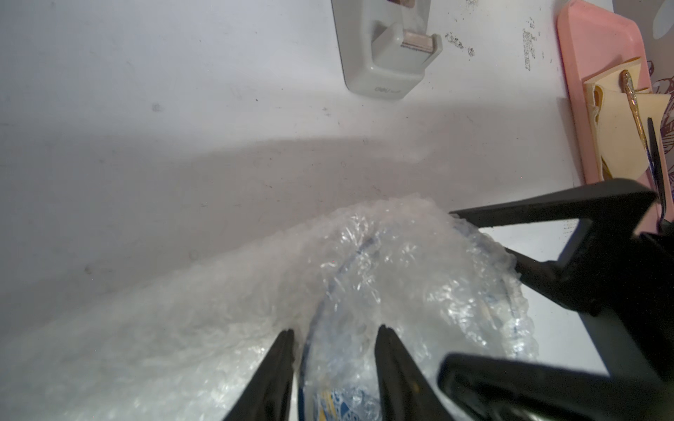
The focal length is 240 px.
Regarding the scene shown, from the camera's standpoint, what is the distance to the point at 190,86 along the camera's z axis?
0.388 feet

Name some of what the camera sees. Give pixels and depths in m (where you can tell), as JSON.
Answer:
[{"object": "wrap", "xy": [401, 262]}, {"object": "grey tape dispenser", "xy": [383, 62], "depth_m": 0.137}, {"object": "pink tray", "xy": [590, 54], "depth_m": 0.331}]

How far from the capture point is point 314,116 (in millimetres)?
146

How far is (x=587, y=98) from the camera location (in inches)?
10.96

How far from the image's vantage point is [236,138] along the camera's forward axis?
0.125 m

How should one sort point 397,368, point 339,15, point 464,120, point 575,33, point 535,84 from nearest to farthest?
1. point 397,368
2. point 339,15
3. point 464,120
4. point 535,84
5. point 575,33

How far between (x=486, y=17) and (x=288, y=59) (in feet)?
0.740

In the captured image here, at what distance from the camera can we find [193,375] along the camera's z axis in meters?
0.112

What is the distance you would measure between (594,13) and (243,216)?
0.525 metres

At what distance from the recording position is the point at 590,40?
0.335 m

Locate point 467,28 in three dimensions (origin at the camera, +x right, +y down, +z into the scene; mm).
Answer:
(124, -157, 222)

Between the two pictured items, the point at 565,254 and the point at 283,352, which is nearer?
the point at 283,352

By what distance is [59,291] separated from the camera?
0.095 meters

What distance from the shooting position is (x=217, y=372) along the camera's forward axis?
116 millimetres

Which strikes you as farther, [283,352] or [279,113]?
[279,113]

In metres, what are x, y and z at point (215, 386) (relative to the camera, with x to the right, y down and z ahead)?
(-0.059, 0.083, 0.115)

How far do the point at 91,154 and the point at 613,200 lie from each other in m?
0.226

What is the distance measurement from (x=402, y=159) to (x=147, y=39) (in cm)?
15.7
